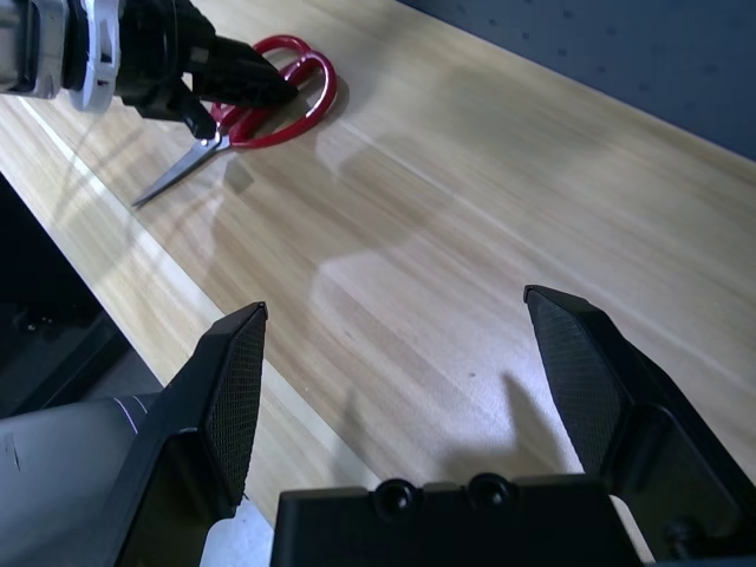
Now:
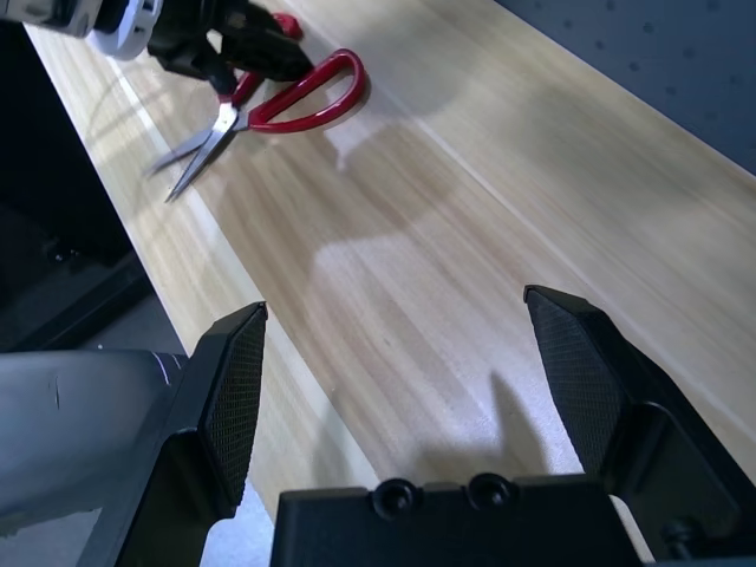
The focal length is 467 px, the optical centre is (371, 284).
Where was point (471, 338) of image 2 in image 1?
[438, 324]
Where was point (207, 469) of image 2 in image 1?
on the gripper
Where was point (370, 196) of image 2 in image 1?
[320, 209]
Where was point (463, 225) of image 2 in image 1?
[412, 219]
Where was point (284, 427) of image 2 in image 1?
[275, 444]
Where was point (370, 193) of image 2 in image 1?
[320, 205]
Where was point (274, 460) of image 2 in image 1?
[271, 478]
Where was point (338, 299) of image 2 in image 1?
[306, 312]
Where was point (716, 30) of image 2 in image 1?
out of view
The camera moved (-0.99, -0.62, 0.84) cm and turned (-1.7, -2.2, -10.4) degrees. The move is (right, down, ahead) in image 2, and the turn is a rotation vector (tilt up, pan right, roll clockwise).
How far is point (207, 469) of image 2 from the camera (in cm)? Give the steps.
In image 1: it moves with the camera, so can't triangulate
Estimated depth ≈ 8.5 cm
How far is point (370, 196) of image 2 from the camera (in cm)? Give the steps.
In image 1: (320, 209)
Lens distortion: small
With the camera's turn undone = (320, 209) rotated by (1.7, 2.2, 10.4) degrees = (353, 189)
Disparity in x = 353 - 370 = -17 px
Pixels from centre = 353 - 371 = -18 px
Depth = (focal length * move right - pixels from centre * move ahead) / disparity = (467 * (-0.99) - (-18) * 0.84) / (-17) = (-462.33 - (-15.12)) / (-17) = -447.21 / (-17) = 26.3 cm
